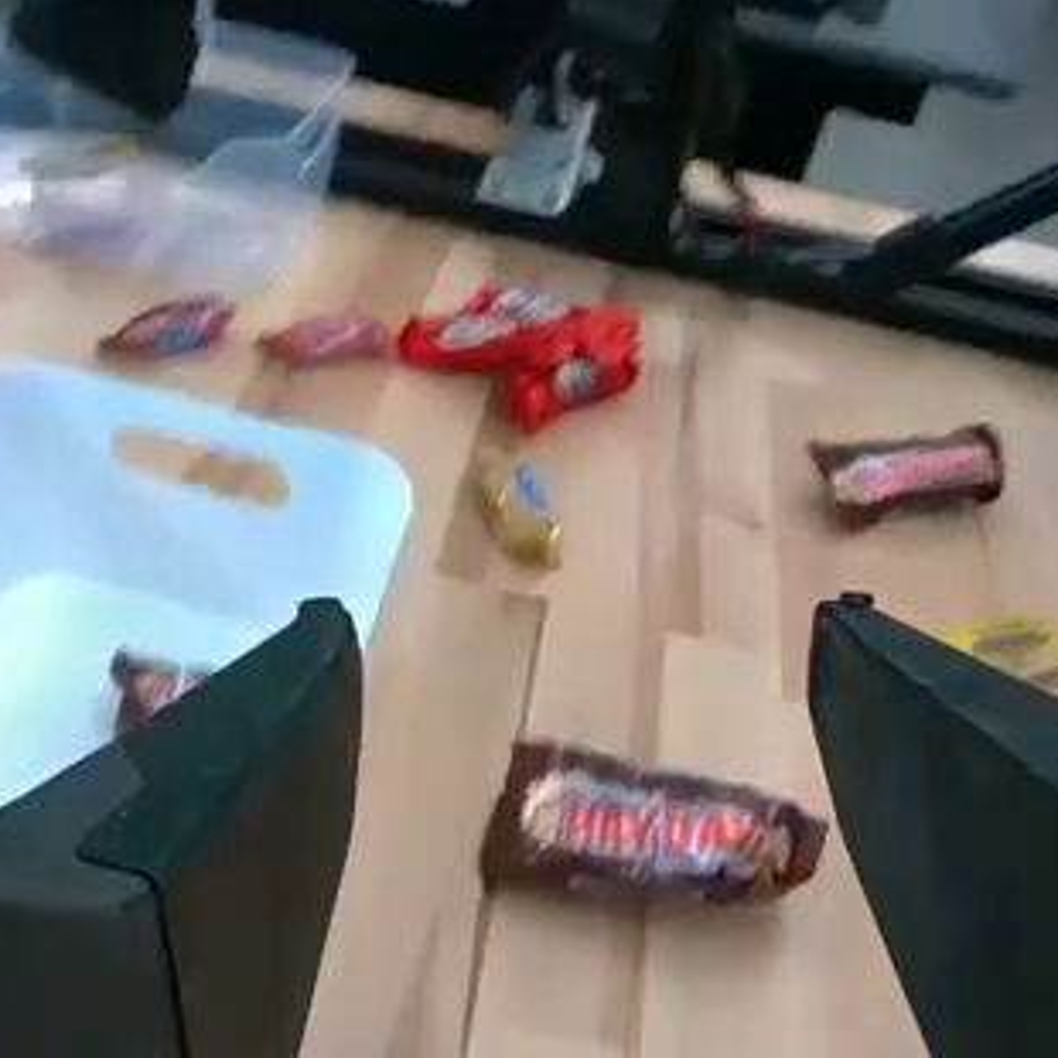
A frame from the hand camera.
What width must the gripper clear to close on the dark brown candy bar near [605, 831] (centimetres)? Answer in JSON.
Answer:
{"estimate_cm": 3.4}
So how long's the dark brown candy bar near [605, 831] (centimetres)? Answer in JSON.
Answer:
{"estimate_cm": 9.0}
Let me know the depth of the dark brown candy bar near [605, 831]. Give it in centimetres. Answer in JSON.
Answer:
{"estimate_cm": 30.2}
